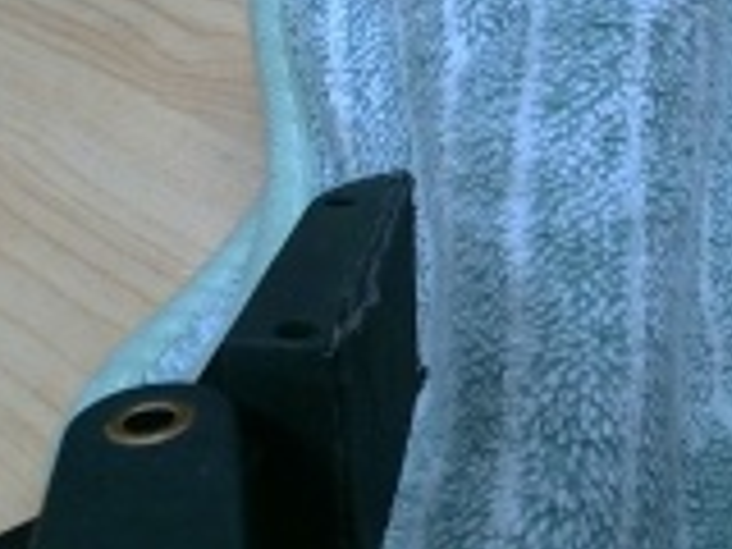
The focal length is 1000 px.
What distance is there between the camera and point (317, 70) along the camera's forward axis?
0.508 feet

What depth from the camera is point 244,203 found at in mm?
180

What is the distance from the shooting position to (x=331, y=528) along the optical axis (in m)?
0.08

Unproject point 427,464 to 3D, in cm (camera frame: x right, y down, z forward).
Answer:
(0.8, 2.2, 11.9)

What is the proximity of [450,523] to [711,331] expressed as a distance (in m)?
0.05

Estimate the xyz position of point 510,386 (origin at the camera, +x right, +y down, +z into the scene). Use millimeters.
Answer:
(16, 13, 112)

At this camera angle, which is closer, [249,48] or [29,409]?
[29,409]

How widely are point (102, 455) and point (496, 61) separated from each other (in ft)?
0.27

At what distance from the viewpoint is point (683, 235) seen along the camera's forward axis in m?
0.12

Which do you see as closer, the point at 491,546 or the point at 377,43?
the point at 491,546

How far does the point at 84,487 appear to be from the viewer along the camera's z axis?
65 millimetres

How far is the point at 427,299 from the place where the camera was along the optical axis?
0.415 feet

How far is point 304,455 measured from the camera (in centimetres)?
7.4

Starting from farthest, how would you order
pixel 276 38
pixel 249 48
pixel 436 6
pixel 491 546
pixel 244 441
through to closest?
pixel 249 48 > pixel 276 38 > pixel 436 6 > pixel 491 546 > pixel 244 441

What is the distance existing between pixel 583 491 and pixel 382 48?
78mm

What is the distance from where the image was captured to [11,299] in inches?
6.92

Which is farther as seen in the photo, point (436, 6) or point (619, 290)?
point (436, 6)

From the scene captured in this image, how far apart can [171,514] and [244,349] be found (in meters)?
0.01

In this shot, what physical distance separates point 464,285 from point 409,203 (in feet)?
0.06

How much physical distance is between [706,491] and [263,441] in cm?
6.3

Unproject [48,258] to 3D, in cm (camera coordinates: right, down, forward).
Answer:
(-5.2, -0.3, 18.0)

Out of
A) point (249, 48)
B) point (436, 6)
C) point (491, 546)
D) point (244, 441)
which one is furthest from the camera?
point (249, 48)

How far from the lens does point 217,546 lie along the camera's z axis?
2.33 inches
